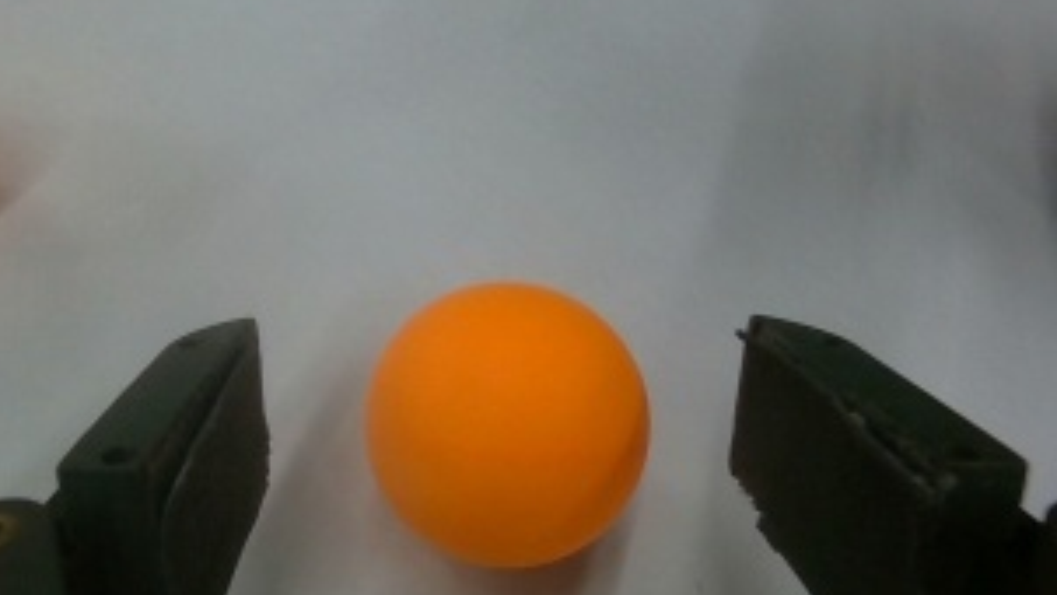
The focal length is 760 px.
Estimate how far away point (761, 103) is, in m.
0.201
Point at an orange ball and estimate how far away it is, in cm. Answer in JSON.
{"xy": [509, 425], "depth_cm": 9.2}
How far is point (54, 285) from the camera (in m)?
0.139
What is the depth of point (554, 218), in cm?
16.5
